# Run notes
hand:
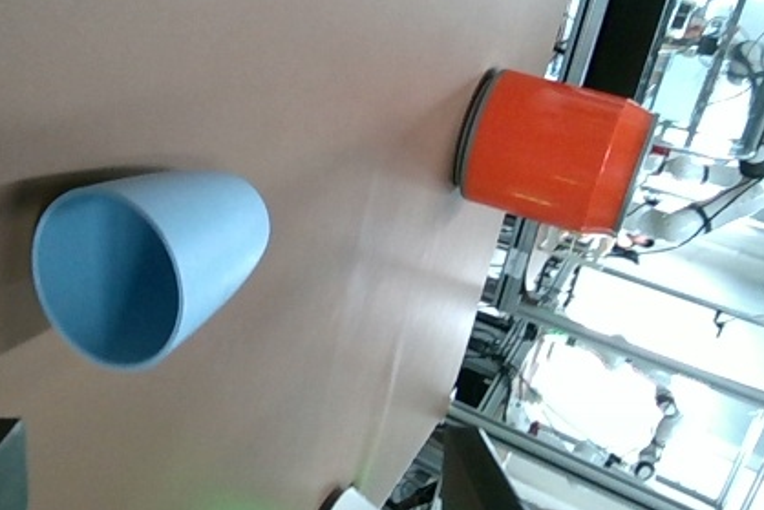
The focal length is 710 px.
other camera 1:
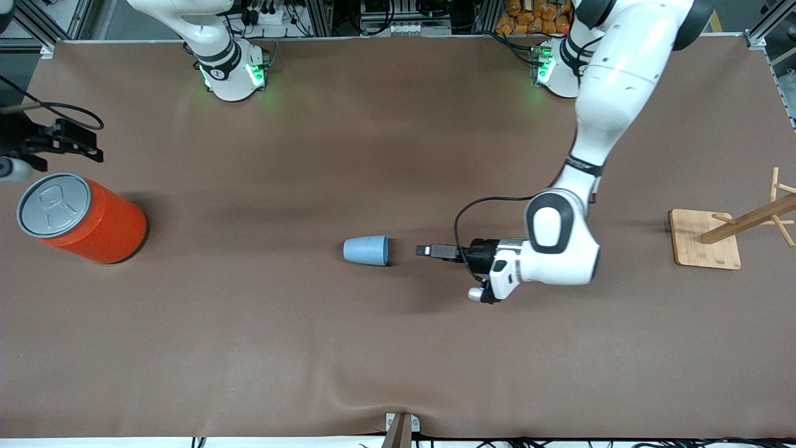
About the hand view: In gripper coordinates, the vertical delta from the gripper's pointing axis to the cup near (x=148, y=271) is 11 mm up.
